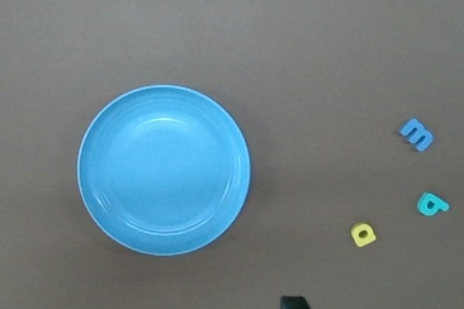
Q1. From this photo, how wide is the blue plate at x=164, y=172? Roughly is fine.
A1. 0.20 meters.

